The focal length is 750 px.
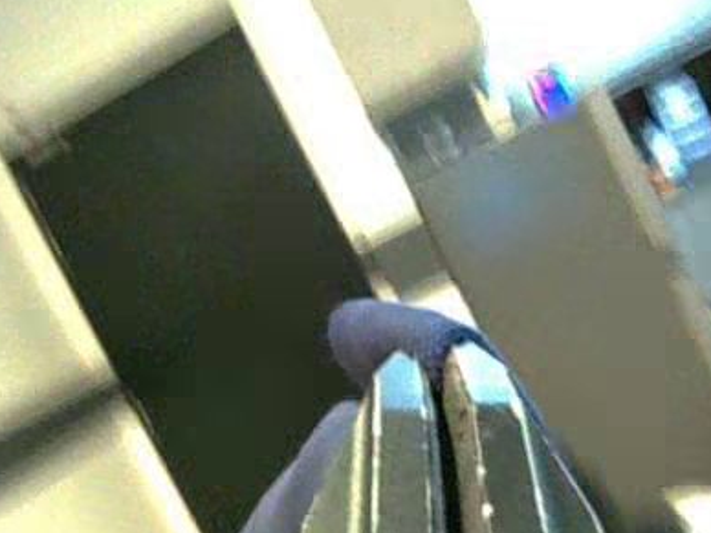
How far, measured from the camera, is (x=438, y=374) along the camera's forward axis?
0.101m

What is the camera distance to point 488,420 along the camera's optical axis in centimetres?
8.1

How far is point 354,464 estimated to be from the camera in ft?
0.253

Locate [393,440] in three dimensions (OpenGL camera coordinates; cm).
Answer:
(0.4, -1.9, -8.0)

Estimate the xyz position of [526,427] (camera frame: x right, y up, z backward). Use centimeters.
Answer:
(1.8, -1.7, -7.9)

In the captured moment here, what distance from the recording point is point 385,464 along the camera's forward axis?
0.077m

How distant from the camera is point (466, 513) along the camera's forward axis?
75 millimetres

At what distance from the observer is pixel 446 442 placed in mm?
85

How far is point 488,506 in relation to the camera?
2.84 inches

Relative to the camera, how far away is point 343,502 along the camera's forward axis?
0.076 m

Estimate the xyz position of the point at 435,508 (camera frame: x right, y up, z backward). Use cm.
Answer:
(0.8, -2.4, -7.3)

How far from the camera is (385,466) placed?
0.077 metres
